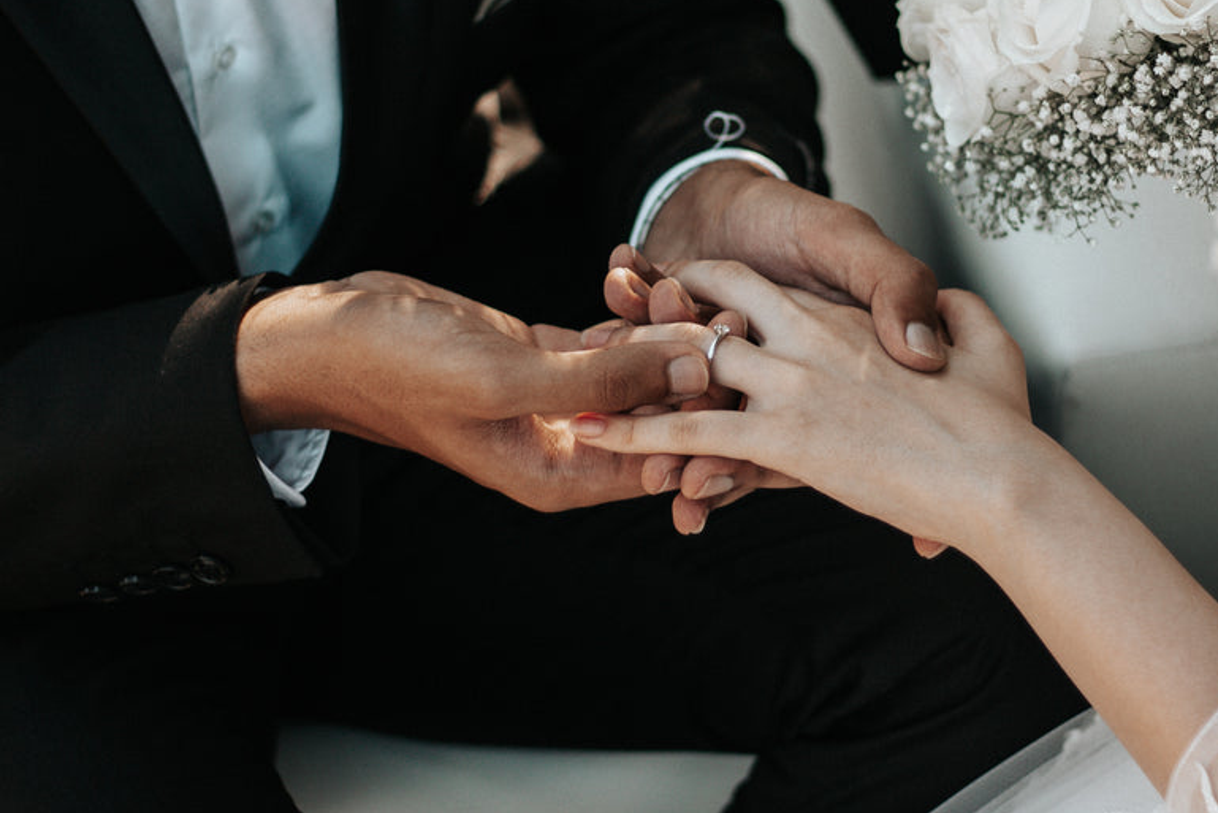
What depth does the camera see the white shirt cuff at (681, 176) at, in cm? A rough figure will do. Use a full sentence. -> The distance between the lens and the white shirt cuff at (681, 176) is 74 centimeters.
